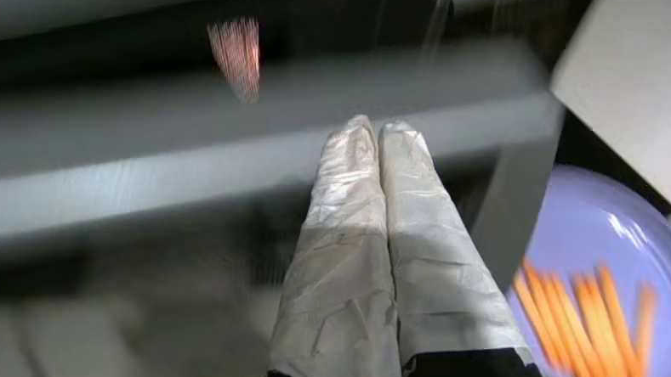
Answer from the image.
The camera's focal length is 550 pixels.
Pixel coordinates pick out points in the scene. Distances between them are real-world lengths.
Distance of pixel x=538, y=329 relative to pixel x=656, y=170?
25.0 centimetres

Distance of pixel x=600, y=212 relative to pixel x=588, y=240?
3.3 centimetres

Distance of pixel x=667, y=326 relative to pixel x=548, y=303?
9.7 centimetres

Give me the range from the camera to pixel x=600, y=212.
50.0 centimetres

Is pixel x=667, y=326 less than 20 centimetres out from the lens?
No

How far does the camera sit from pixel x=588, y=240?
48.5 centimetres

